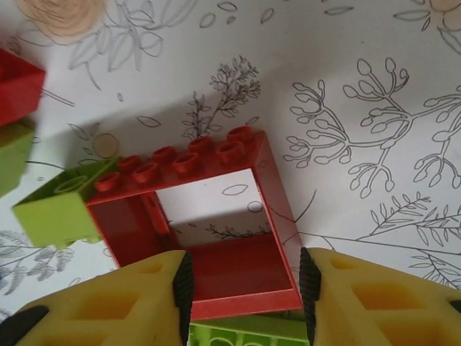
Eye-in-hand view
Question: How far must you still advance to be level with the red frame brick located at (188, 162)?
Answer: approximately 1.2 in

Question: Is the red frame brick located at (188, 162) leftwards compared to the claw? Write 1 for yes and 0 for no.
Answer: 1

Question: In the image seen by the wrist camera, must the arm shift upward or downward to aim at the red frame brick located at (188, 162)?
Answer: up

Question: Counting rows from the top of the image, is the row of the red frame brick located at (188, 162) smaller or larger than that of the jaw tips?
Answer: smaller

